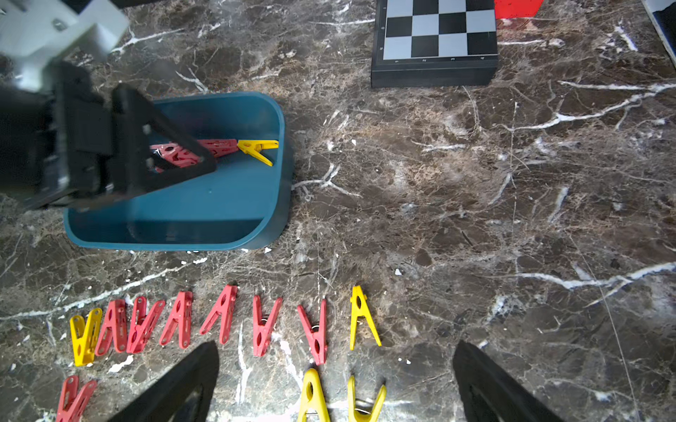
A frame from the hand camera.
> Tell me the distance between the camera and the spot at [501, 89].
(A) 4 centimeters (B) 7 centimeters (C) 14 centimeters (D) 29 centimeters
(D) 29 centimeters
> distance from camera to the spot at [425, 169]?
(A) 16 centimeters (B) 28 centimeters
(B) 28 centimeters
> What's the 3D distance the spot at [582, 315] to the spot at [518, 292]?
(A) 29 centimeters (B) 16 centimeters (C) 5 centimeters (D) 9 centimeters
(C) 5 centimeters
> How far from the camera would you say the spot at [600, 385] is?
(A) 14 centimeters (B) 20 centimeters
(B) 20 centimeters
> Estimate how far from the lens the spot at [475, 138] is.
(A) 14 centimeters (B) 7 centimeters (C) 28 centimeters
(C) 28 centimeters
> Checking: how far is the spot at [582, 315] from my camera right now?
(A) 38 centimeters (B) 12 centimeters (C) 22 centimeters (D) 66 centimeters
(C) 22 centimeters
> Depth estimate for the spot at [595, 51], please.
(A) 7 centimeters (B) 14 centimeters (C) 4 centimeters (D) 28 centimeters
(D) 28 centimeters
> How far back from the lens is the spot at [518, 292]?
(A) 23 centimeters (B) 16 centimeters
(A) 23 centimeters
